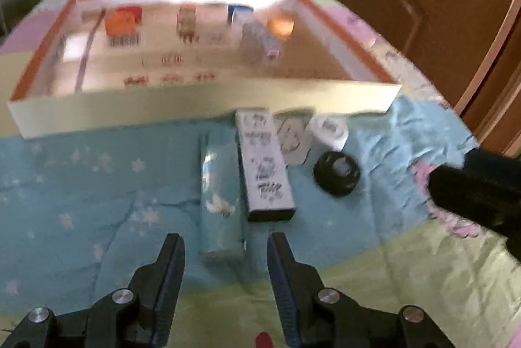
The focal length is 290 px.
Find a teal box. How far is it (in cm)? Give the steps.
Pixel: (220, 196)
Edge pixels: (201, 191), (240, 191)
Apparent size = 240 - 201 = 39 px
Real size ≈ 2.1 cm
Distance = focal length * real size / apparent size = 290 * 2.1 / 39 = 15.6 cm
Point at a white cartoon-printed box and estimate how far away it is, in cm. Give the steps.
Pixel: (264, 167)
Edge pixels: (240, 169), (284, 162)
Apparent size = sqrt((284 - 240)^2 + (169 - 162)^2) = 45 px
Real size ≈ 2.6 cm
Distance = focal length * real size / apparent size = 290 * 2.6 / 45 = 16.8 cm
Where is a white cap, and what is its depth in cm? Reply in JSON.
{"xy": [328, 132], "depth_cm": 18.6}
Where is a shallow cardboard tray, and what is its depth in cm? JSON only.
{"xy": [203, 109], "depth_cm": 18.6}
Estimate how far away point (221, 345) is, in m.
0.110
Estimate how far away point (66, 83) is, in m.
0.201
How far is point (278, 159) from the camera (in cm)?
16.8
